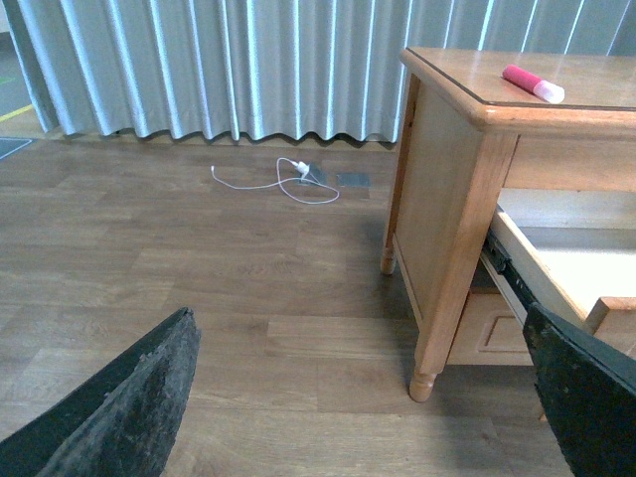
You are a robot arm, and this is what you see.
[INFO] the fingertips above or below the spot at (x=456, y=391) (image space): above
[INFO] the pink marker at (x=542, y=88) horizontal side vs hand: right
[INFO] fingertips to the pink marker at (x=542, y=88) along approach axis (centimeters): 35
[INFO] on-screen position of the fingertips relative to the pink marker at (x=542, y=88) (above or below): below
